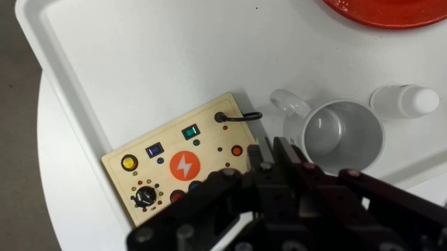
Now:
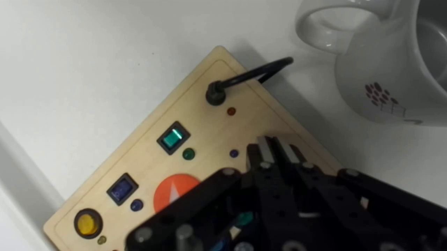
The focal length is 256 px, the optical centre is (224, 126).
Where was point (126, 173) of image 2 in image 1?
[159, 142]
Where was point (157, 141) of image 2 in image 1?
[181, 130]
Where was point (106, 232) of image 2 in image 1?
[138, 170]
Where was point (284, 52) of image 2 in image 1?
[262, 102]
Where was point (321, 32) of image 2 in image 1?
[281, 101]
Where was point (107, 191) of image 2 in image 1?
[145, 149]
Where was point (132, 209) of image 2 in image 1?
[157, 162]
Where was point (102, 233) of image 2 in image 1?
[136, 170]
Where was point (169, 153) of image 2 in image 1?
[186, 139]
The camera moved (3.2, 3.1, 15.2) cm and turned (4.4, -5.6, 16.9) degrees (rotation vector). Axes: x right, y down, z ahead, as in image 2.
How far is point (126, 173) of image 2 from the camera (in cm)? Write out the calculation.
Same point in image 1: (159, 142)
Lens distortion: small
Without the rotation = (159, 142) rotated by (-4.4, 5.6, -16.9) degrees = (194, 176)
Parallax in x = 194 − 126 = 68 px
Pixels from centre = 194 − 224 = -30 px
Depth = (focal length × move right − pixels from centre × move ahead) / parallax = (256 × 3.2 − (-30) × 15.2) / 68 = (819.2 − (-456)) / 68 = 1275.2 / 68 = 18.8 cm
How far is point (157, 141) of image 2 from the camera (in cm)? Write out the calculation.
Same point in image 1: (181, 130)
Lens distortion: small
Without the rotation = (181, 130) rotated by (-4.4, 5.6, -16.9) degrees = (212, 158)
Parallax in x = 212 − 157 = 55 px
Pixels from centre = 212 − 224 = -12 px
Depth = (focal length × move right − pixels from centre × move ahead) / parallax = (256 × 3.2 − (-12) × 15.2) / 55 = (819.2 − (-182.4)) / 55 = 1001.6 / 55 = 18.2 cm
